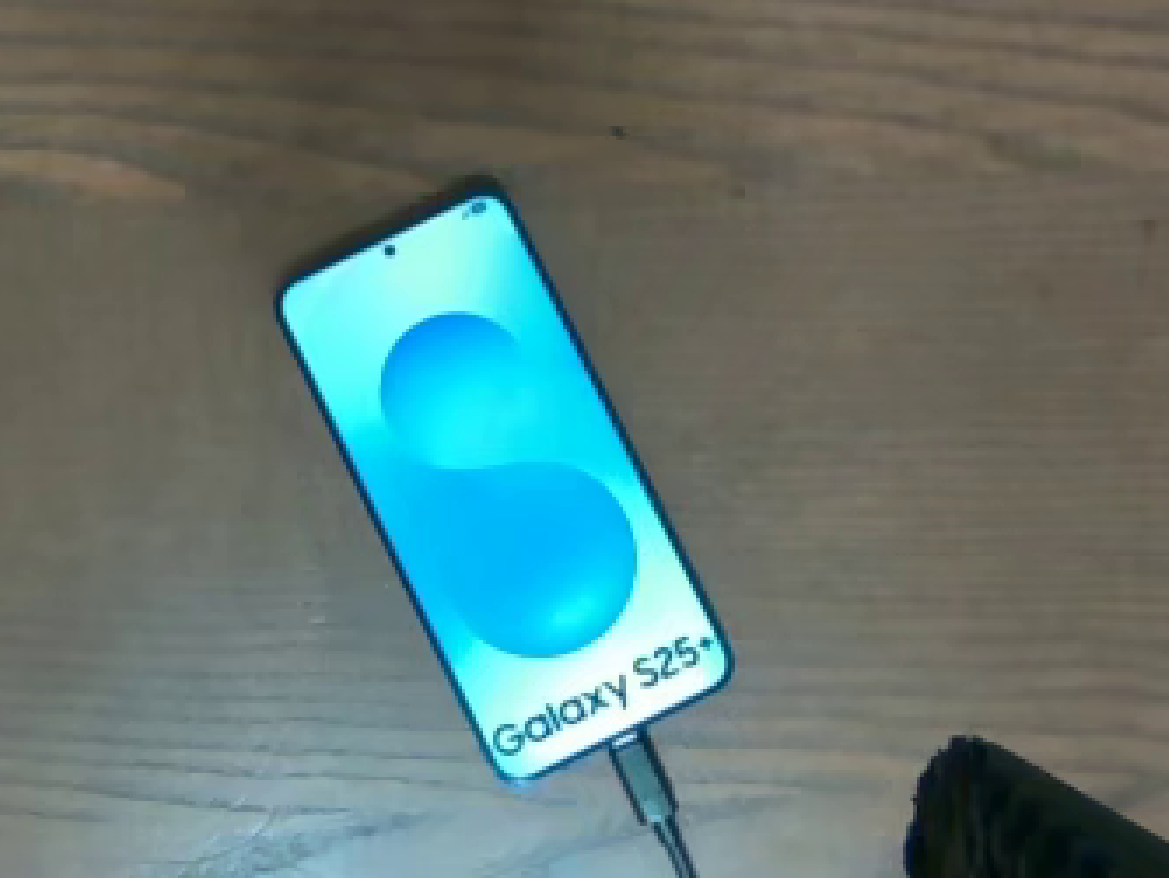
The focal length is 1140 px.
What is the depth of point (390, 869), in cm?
32.3
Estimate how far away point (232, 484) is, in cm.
33.1
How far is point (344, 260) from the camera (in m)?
0.33
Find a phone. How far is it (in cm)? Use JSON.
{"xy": [428, 330], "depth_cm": 32.6}
